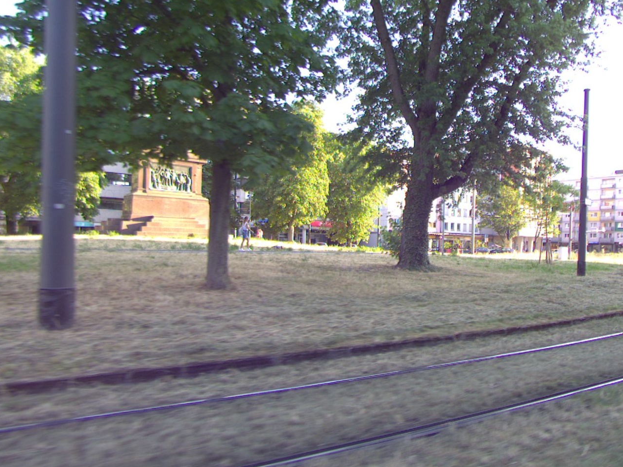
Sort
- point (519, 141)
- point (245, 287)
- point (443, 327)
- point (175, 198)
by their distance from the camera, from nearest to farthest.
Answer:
point (443, 327)
point (245, 287)
point (519, 141)
point (175, 198)

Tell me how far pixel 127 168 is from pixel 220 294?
5212 millimetres

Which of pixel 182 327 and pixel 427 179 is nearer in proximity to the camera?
pixel 182 327

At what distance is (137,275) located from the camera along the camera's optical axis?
36.0ft

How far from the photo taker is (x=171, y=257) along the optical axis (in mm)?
15505

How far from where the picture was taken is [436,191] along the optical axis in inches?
622

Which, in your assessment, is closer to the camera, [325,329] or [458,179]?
[325,329]

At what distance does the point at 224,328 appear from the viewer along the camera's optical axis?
21.6 feet

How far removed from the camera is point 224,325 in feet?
22.0

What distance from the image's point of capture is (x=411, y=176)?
1615 centimetres

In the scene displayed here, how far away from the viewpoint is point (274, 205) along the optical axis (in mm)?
54805

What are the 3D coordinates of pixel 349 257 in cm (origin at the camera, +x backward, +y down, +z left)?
(-1944, 92, -156)

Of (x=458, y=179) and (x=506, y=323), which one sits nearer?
(x=506, y=323)

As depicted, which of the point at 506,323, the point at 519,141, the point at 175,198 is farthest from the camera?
the point at 175,198

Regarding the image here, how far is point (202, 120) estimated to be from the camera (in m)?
7.67

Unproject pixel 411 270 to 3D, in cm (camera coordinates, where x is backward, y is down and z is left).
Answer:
(-1485, 110, -315)

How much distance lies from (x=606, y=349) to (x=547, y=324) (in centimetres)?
179

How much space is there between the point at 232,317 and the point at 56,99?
11.4ft

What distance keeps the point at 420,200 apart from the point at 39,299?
1158cm

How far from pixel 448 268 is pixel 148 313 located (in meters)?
10.8

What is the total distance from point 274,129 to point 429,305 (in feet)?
13.6

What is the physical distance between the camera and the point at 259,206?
179ft

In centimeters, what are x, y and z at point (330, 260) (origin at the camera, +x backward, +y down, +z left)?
(-1762, 94, -72)
